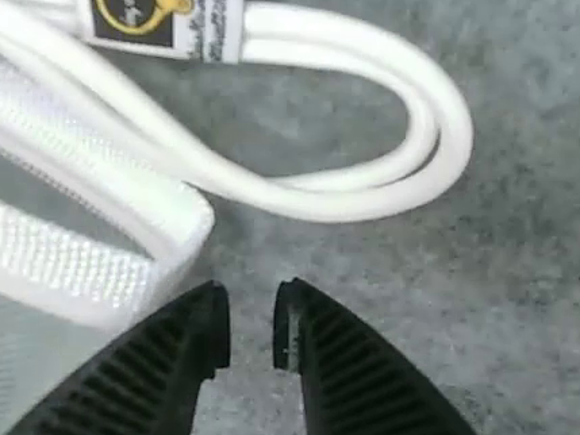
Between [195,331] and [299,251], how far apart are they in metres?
0.038

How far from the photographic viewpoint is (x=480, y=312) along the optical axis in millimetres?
148

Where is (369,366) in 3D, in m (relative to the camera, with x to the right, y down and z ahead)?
(0.014, 0.026, 0.106)

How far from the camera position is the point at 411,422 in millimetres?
93

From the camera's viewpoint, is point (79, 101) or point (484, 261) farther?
point (484, 261)

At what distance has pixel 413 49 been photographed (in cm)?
11.8

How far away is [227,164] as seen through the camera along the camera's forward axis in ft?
0.422

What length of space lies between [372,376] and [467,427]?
0.69 inches

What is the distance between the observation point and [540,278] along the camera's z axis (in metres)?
0.144

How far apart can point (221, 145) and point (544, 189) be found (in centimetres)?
6.9

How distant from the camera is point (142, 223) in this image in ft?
0.416

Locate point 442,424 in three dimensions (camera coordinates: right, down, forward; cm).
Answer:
(2.2, 3.0, 9.1)

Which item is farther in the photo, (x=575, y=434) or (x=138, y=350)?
(x=575, y=434)

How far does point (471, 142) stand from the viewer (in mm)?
128

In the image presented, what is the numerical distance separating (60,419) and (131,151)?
0.174ft

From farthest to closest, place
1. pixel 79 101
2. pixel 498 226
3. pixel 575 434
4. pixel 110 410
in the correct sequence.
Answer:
pixel 575 434, pixel 498 226, pixel 79 101, pixel 110 410

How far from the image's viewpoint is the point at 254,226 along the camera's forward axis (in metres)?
0.138
